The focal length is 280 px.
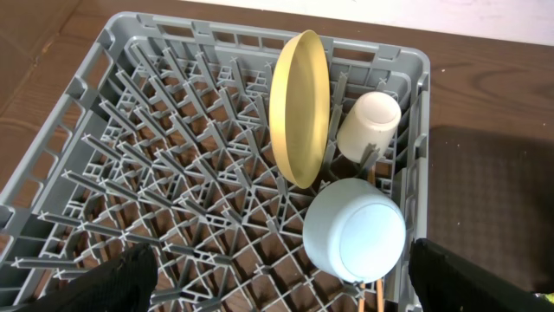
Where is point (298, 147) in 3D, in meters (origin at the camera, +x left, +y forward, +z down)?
(-0.025, 0.365, -0.011)

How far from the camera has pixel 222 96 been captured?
0.43 meters

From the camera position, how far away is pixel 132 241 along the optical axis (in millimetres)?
388

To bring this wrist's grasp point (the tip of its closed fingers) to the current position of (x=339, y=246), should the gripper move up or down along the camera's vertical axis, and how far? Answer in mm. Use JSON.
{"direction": "down", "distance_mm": 58}

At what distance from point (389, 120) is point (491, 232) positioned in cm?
22.2

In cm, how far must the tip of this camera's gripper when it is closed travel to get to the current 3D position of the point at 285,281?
30.2

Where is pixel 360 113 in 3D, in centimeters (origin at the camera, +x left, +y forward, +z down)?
(-9.9, 34.2, -5.3)

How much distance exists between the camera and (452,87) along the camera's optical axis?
477 mm

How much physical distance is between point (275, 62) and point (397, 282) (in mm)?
362

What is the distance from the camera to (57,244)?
0.40 metres

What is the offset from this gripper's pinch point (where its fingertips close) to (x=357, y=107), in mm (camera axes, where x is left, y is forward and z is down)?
(-98, 250, -93)

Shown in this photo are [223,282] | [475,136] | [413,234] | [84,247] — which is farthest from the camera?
[475,136]

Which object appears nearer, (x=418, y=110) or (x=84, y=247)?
(x=418, y=110)

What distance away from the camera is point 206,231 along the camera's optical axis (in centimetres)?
39.7

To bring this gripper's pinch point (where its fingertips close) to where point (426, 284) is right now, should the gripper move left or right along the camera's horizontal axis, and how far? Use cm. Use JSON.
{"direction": "right", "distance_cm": 4.6}

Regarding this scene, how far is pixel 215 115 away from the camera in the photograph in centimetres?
47.1

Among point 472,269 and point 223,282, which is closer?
point 472,269

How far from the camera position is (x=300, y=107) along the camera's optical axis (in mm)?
378

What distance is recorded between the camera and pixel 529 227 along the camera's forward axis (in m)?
0.38

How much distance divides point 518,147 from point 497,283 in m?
0.48

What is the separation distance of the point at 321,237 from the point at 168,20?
39.6 cm

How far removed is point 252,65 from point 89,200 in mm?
333

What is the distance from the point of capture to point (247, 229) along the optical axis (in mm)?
393

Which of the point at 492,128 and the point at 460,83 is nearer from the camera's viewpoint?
the point at 492,128

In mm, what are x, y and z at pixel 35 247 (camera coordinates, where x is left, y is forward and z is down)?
(333, 381, 125)

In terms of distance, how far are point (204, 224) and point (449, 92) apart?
452mm

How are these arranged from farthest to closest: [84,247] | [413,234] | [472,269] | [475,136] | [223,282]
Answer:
[475,136]
[84,247]
[223,282]
[413,234]
[472,269]
